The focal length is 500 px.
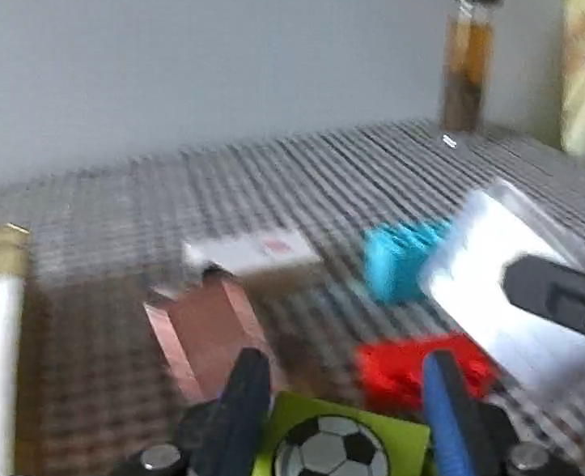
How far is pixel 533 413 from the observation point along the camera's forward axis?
0.218 meters

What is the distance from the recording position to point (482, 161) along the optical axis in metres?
0.535

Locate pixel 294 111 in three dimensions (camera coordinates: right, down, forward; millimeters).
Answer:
(1, -150, 573)

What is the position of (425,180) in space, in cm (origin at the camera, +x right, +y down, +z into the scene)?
(13.2, -5.8, 47.8)

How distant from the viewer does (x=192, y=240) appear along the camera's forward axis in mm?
369

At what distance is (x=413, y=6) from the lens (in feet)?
1.853

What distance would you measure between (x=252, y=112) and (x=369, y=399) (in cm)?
40.7

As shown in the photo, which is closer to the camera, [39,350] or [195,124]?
[39,350]

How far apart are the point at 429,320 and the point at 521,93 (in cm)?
56.0

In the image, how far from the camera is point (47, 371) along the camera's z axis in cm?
24.3

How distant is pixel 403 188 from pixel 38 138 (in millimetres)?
381

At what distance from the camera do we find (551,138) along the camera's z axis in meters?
0.761

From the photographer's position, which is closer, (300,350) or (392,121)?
(300,350)

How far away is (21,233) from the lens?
27.5 cm

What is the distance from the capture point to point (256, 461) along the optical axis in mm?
106

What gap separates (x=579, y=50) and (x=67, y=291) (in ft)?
2.433

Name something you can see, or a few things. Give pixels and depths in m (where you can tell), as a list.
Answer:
- white flat box (251, 252): 0.306 m
- red brick (417, 366)

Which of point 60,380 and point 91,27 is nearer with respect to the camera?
point 60,380
